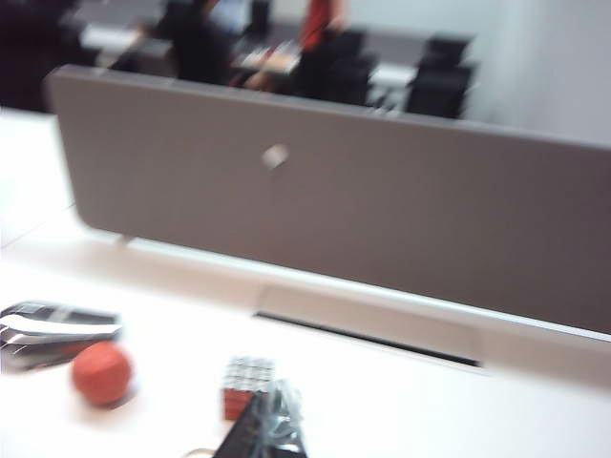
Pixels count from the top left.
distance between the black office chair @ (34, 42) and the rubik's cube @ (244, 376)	181 centimetres
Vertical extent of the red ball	7 centimetres
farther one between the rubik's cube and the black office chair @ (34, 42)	the black office chair
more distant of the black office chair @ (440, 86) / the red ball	the black office chair
